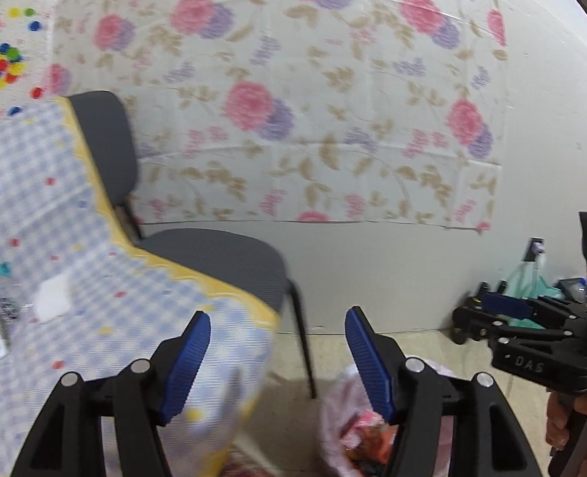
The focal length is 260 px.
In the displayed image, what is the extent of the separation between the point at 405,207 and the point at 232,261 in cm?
43.3

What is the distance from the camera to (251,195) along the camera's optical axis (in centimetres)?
59.6

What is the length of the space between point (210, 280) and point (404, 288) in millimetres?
582

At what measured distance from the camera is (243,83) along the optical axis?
0.472 m

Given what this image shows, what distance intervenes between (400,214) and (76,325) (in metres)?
0.679

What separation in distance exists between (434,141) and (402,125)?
91mm

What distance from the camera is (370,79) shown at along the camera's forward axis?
45.2cm

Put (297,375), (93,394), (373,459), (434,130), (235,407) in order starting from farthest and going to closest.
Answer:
(297,375) > (434,130) > (373,459) > (235,407) > (93,394)

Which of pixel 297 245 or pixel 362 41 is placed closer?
pixel 362 41

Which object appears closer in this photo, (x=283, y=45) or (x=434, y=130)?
(x=283, y=45)

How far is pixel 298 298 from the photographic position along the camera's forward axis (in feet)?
1.317

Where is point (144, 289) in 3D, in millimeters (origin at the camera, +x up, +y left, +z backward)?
(-71, 213, -324)

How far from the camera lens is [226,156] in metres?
0.553

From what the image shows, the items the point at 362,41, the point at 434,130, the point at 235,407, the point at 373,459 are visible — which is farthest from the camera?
the point at 434,130

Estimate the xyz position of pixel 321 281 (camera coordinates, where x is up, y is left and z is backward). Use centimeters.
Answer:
(-11.7, -7.7, -70.5)

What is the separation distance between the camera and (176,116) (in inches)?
19.98

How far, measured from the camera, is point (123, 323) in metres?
0.260

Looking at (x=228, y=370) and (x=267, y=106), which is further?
(x=267, y=106)

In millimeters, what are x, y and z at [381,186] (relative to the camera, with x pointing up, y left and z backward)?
(120, -203, -567)

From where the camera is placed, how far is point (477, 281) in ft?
2.233

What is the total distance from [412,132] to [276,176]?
12.71 inches

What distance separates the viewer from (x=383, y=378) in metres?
0.070

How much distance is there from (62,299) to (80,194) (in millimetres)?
207
